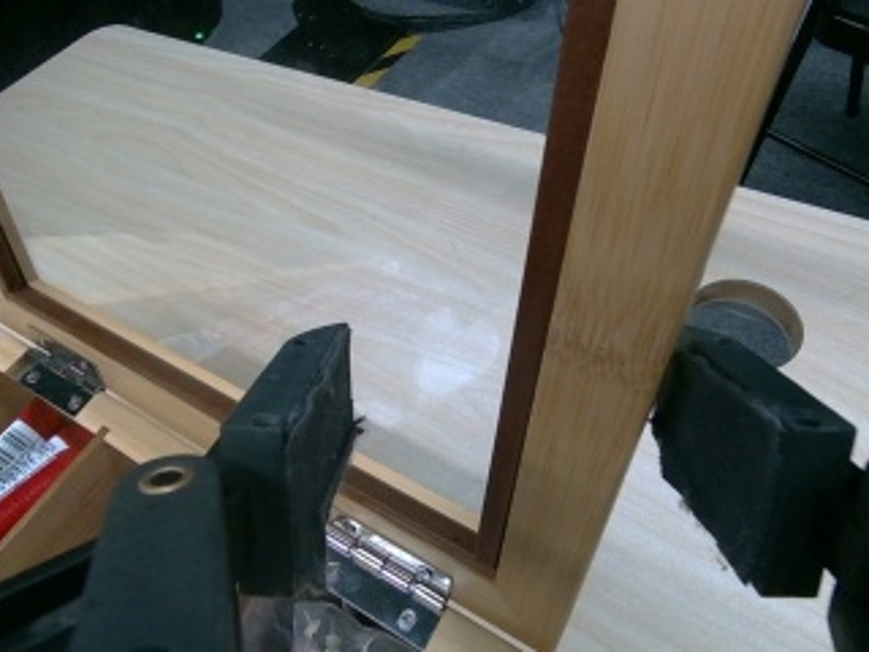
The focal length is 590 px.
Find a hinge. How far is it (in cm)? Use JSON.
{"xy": [386, 582], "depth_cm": 15.3}
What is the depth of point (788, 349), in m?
0.262
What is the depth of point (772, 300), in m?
0.274
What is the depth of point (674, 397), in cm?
8.9
